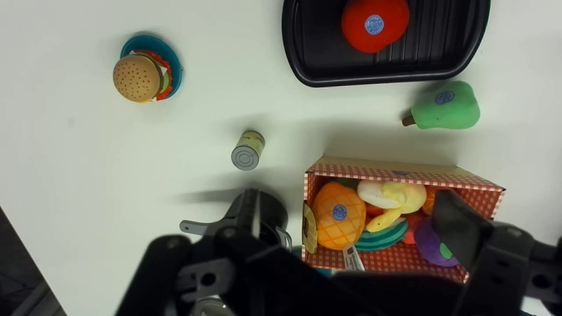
Tell me the depth offset from the surface at (74, 49) to the surface at (34, 284). Round it. -> About 158 centimetres
Any box in view? Reply YES or NO. -> YES
am i right that the surface at (204, 147) is further from camera than the surface at (40, 267)
Reply YES or NO. -> NO
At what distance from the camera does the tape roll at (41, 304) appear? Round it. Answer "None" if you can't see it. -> None
